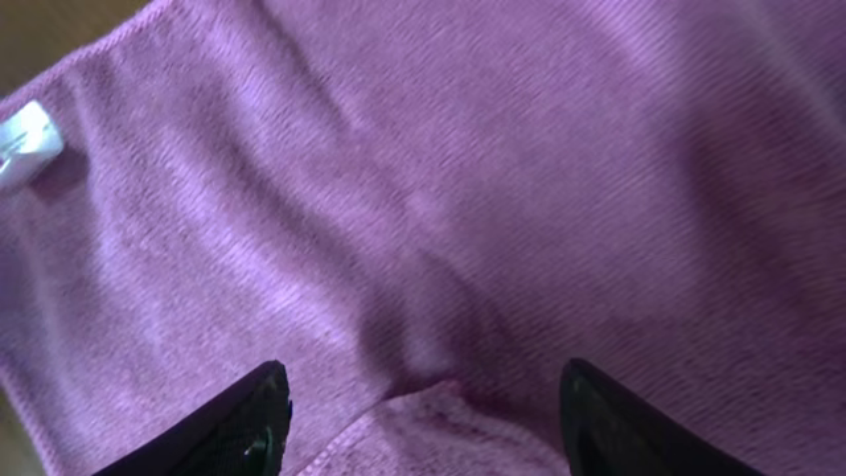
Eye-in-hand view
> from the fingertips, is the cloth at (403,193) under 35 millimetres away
No
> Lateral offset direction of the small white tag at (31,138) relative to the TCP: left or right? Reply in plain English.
Compared with the jaws, the small white tag at (31,138) is off to the left.
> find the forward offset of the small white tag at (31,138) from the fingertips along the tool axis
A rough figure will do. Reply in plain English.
Along the gripper's pointing direction, the small white tag at (31,138) lies ahead of the fingertips by 7 centimetres.
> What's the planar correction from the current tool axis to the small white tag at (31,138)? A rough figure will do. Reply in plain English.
Aligning the claw with the small white tag at (31,138) in the gripper's own frame takes 13 centimetres left and 4 centimetres up.
